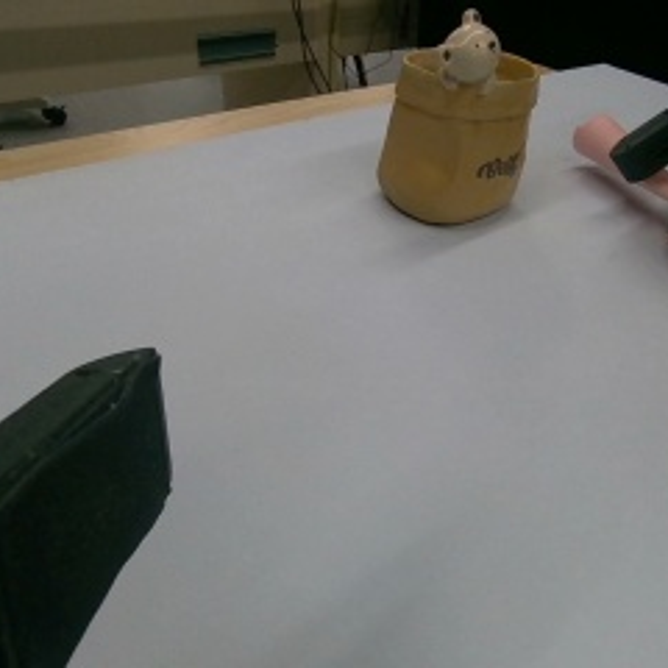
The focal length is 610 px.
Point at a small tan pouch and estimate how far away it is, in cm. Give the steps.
Position in the image: (455, 146)
Opposite edges: (389, 123), (523, 148)
Size in pixels = sqrt((523 - 389)^2 + (148 - 123)^2) = 136 px
Physical size ≈ 7.4 cm
Distance = focal length * physical size / size in pixels = 610 * 7.4 / 136 = 33.2 cm
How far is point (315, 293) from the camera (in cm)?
27.8
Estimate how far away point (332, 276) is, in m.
0.29
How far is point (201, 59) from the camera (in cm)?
143.5
